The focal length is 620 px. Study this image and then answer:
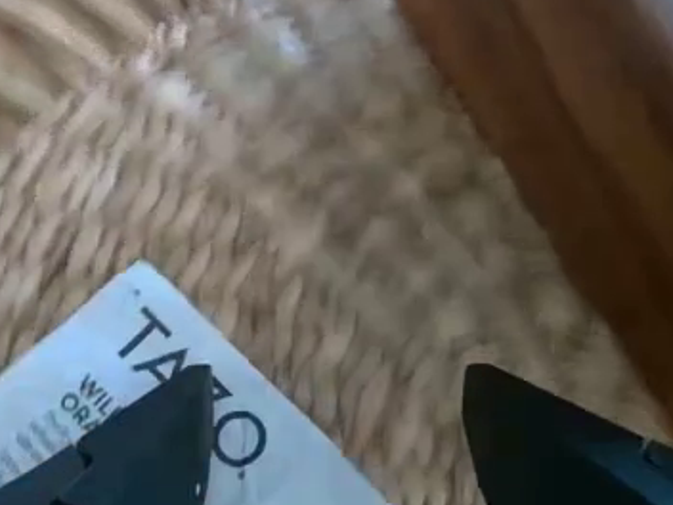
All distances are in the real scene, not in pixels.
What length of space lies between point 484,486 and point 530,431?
0.019 m

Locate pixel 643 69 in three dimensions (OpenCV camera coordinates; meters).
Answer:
(0.045, -0.027, 0.097)

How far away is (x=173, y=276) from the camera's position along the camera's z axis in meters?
0.118

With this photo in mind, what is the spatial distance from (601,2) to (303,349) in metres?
0.075

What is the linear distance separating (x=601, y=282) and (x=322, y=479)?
6.4cm

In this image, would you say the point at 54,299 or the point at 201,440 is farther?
the point at 54,299

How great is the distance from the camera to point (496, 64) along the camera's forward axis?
124mm

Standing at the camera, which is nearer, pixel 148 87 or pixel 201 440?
pixel 201 440

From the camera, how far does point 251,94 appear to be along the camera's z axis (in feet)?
0.445

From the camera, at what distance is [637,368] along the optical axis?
0.121 metres

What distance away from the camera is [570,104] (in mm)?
111

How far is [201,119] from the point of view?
132 millimetres

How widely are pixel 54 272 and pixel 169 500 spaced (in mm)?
58

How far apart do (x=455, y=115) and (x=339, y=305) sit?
2.01 inches

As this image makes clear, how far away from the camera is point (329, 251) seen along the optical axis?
0.124 m

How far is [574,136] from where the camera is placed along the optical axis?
0.114m

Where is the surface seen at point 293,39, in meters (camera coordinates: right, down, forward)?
(-0.010, -0.048, 0.142)

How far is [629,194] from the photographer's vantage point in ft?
0.351

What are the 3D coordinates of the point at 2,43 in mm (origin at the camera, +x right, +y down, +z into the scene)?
(-74, -46, 135)

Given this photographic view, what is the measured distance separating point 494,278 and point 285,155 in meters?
0.049
